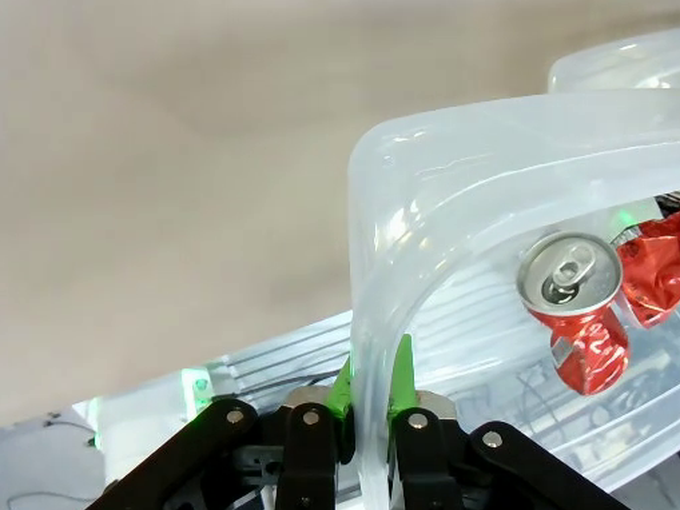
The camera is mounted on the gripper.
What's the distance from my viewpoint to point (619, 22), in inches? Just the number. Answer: 13.4
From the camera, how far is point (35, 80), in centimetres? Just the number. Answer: 25.1
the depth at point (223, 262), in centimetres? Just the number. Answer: 37.6
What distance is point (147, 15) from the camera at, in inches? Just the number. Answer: 10.0
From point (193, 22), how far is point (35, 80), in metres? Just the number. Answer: 0.109
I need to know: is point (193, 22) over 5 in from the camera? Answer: yes
